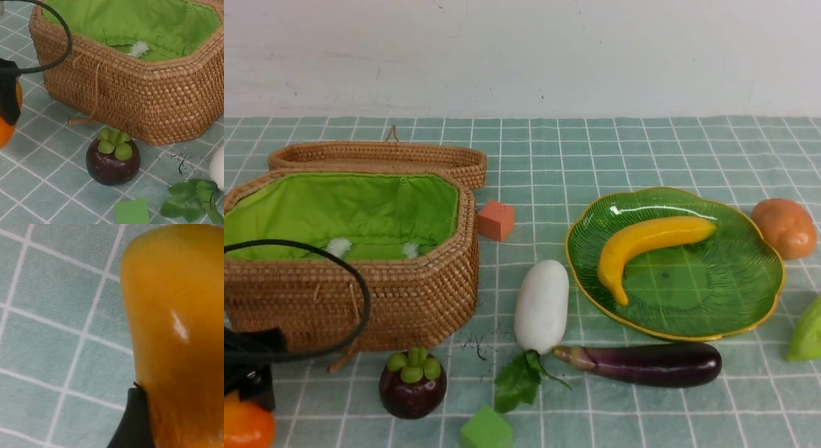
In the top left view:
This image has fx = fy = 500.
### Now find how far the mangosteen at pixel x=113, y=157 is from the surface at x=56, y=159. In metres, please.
0.109

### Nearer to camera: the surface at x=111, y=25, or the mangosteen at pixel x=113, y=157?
mangosteen at pixel x=113, y=157

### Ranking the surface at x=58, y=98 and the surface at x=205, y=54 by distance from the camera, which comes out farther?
surface at x=58, y=98

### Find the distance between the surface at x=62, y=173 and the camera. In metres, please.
0.629

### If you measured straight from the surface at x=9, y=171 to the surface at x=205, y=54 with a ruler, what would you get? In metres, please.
0.287

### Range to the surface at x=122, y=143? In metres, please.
0.575

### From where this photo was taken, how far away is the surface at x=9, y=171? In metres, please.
0.647

